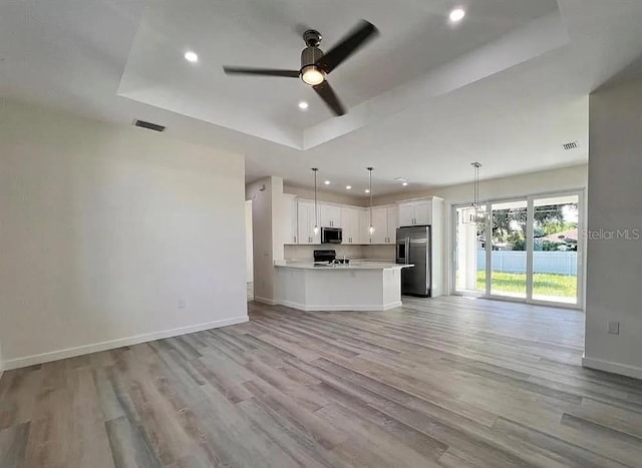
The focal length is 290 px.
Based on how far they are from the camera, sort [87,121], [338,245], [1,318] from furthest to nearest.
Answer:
[338,245] → [87,121] → [1,318]

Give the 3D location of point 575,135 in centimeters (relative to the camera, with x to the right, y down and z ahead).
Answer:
(368, -142, 414)

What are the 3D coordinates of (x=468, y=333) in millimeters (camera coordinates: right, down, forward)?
(2177, 1461, 4207)

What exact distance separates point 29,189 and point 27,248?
66cm

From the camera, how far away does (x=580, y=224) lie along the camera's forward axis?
18.7 ft

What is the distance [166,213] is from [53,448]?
9.50ft

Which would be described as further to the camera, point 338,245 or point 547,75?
point 338,245

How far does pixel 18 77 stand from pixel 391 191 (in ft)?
25.3

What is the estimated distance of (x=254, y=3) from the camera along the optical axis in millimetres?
2182

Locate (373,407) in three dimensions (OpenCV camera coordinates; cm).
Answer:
(43, 140, 231)

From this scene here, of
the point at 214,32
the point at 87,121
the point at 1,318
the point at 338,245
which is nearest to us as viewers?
the point at 214,32

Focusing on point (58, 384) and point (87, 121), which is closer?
point (58, 384)

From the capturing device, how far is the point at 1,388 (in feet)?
8.76

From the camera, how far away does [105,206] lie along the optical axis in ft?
12.1

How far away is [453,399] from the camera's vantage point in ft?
7.93

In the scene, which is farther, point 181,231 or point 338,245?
point 338,245

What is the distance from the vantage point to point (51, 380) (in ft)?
9.26

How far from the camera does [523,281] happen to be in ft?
21.1

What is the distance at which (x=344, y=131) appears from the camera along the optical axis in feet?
13.2

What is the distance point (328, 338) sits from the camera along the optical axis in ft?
13.2

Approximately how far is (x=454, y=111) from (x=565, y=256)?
185 inches

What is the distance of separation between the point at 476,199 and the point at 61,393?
799 cm

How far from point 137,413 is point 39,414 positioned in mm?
777
